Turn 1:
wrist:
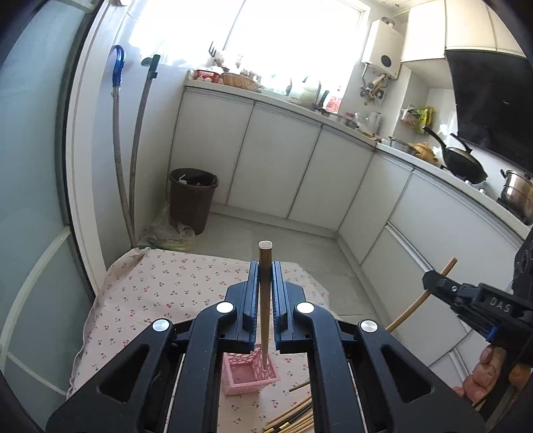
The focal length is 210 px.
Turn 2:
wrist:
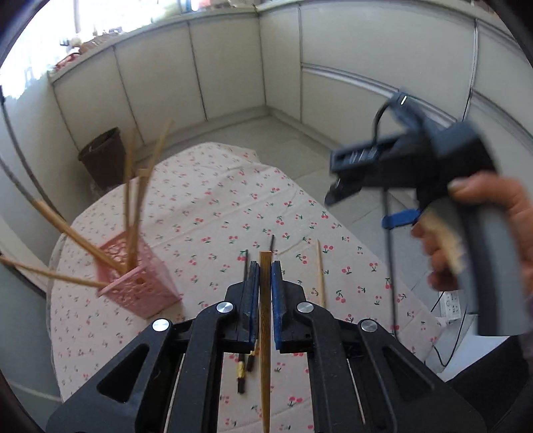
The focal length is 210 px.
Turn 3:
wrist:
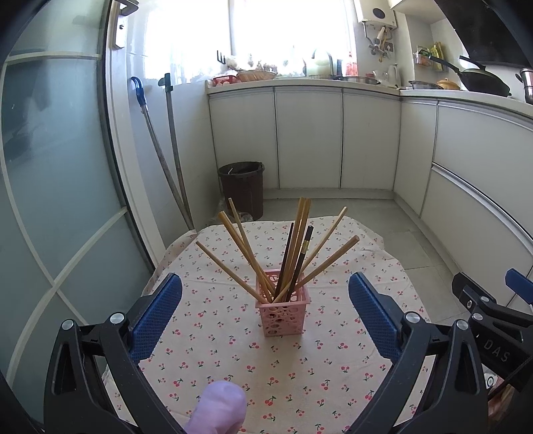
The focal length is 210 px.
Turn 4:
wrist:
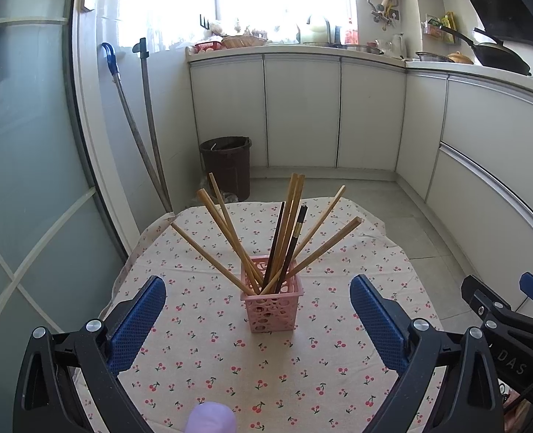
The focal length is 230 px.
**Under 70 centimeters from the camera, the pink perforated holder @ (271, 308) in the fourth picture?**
yep

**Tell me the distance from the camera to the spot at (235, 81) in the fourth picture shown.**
about 103 centimeters

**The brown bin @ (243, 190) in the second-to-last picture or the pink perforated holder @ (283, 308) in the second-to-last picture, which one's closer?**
the pink perforated holder

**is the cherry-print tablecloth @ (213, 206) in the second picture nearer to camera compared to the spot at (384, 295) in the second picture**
nope

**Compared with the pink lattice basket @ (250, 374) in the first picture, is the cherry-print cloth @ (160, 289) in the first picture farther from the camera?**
yep

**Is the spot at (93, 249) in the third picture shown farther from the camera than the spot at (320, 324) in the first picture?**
yep

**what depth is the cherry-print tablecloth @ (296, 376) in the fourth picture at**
about 26 centimeters

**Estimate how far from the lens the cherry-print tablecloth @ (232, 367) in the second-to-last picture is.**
about 27 centimeters

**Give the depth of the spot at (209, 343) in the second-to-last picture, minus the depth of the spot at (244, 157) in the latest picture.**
-74 centimeters

